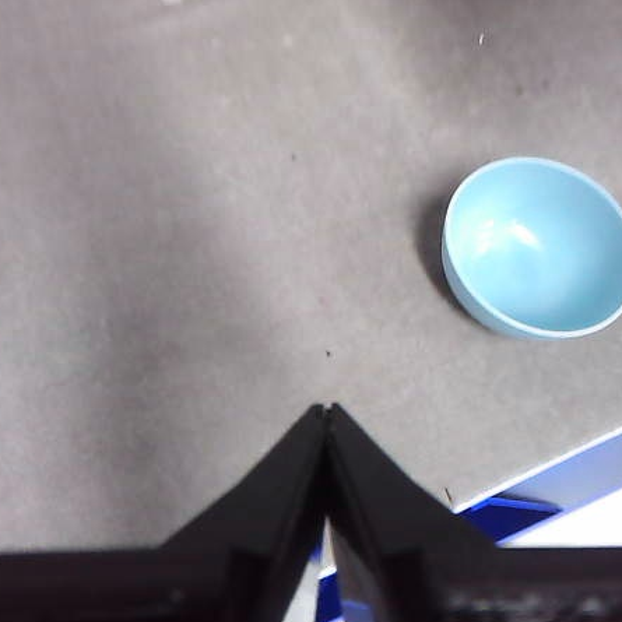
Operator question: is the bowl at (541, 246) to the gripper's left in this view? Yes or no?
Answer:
No
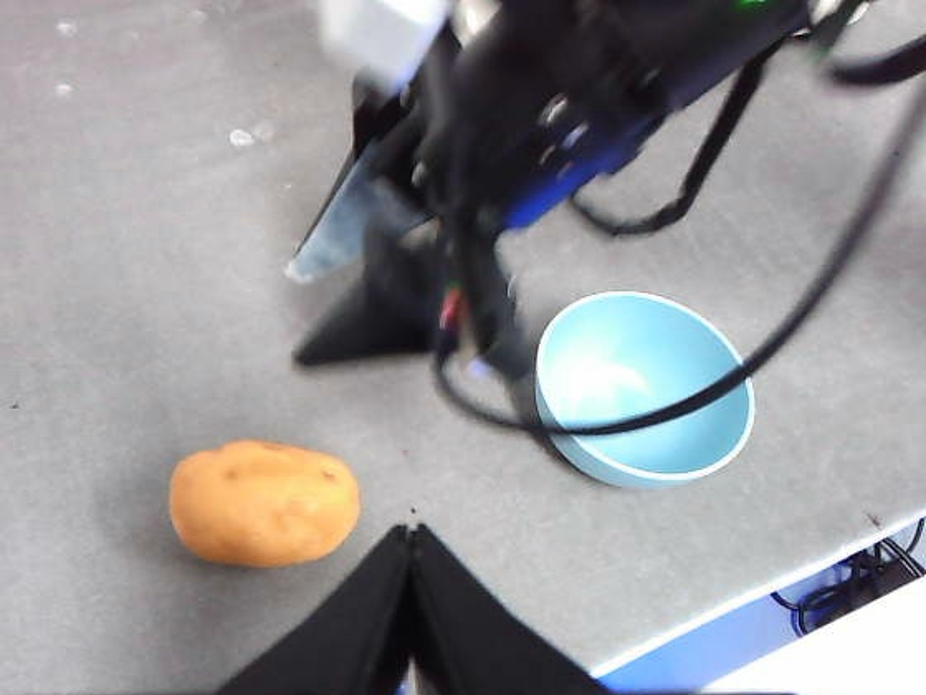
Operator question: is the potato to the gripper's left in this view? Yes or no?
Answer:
Yes
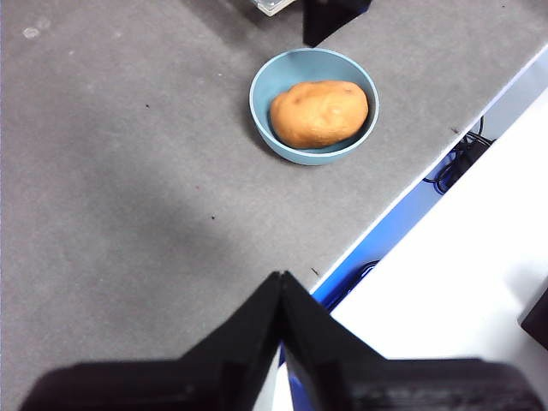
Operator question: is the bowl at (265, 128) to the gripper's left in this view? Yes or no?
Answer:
Yes
